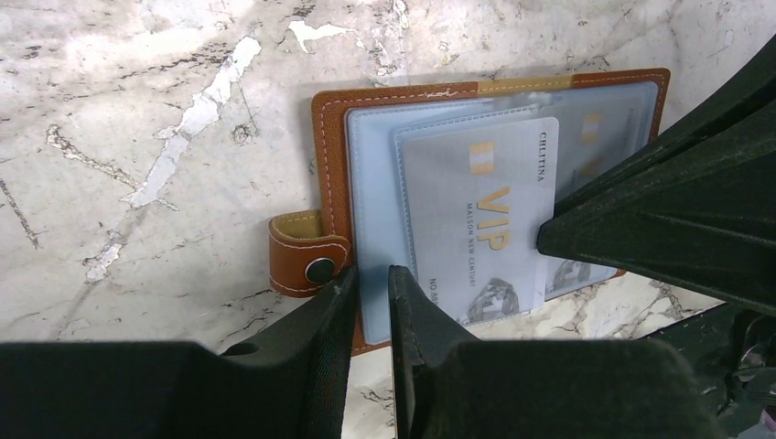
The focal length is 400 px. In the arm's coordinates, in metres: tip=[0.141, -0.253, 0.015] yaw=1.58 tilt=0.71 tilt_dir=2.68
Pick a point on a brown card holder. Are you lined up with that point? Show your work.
Brown card holder: pixel (311, 233)
Spot straight below the gripper: (372, 273)
Error right in the picture: about -0.021 m
Error up in the picture: about 0.017 m
Picture right, in the arm's axes = (cos(yaw), sin(yaw)) = (cos(1.58), sin(1.58)) = (-0.009, 1.000)
Picture up, in the arm's axes = (-sin(yaw), cos(yaw)) = (-1.000, -0.009)
Move = error right * picture right + error up * picture up = -0.021 * (-0.009, 1.000) + 0.017 * (-1.000, -0.009) = (-0.017, -0.021) m
New position = tip + move = (0.141, -0.253) + (-0.017, -0.021) = (0.124, -0.274) m
Length of the move = sqrt((-0.017)^2 + (-0.021)^2) = 0.027 m
Lined up (within 0.02 m)? 0.027 >= 0.02, so no
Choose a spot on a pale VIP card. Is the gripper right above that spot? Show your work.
Pale VIP card: pixel (478, 171)
Spot straight below the gripper: (372, 273)
Error right in the picture: about 0.035 m
Error up in the picture: about 0.039 m
Picture right, in the arm's axes = (cos(yaw), sin(yaw)) = (cos(1.58), sin(1.58)) = (-0.009, 1.000)
Picture up, in the arm's axes = (-sin(yaw), cos(yaw)) = (-1.000, -0.009)
Move = error right * picture right + error up * picture up = 0.035 * (-0.009, 1.000) + 0.039 * (-1.000, -0.009) = (-0.039, 0.035) m
New position = tip + move = (0.141, -0.253) + (-0.039, 0.035) = (0.102, -0.218) m
Length of the move = sqrt((-0.039)^2 + 0.035^2) = 0.052 m
Lined up (within 0.02 m)? 0.052 >= 0.02, so no
